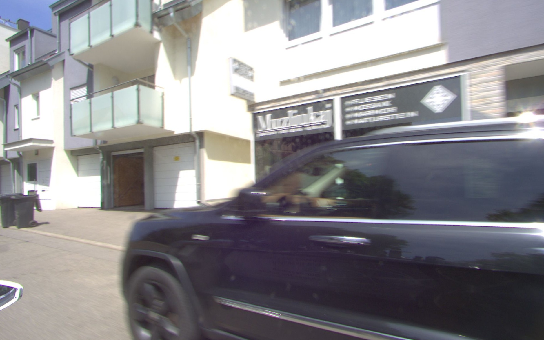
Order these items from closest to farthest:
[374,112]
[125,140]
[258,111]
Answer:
[374,112] < [258,111] < [125,140]

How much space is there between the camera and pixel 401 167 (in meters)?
1.51

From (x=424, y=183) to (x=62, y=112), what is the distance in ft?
49.7

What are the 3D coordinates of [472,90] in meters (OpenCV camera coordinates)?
(3.41, -1.29, 4.82)

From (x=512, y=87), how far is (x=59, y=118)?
1559 centimetres

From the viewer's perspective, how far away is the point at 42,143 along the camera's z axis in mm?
11993

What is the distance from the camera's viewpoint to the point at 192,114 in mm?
9219

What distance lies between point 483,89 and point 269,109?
421cm

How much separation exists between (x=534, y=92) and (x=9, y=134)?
21117mm

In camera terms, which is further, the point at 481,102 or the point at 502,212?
the point at 481,102

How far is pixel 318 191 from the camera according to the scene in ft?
10.6

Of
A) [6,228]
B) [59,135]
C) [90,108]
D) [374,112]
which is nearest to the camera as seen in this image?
[374,112]

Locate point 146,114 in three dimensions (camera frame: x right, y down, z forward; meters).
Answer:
(-3.73, -1.58, 8.56)

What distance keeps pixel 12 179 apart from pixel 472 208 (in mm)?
21185

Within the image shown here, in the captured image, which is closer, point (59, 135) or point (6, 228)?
point (6, 228)

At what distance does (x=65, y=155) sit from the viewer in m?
12.7

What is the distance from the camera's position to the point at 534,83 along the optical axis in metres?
5.09

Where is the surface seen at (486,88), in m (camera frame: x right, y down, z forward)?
(3.57, -1.30, 4.72)

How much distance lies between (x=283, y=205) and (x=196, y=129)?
24.5ft

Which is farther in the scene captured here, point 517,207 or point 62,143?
point 62,143

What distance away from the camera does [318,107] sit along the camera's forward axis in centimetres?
631

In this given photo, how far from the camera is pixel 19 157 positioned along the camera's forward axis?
49.8 ft

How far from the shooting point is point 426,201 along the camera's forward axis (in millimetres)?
1545
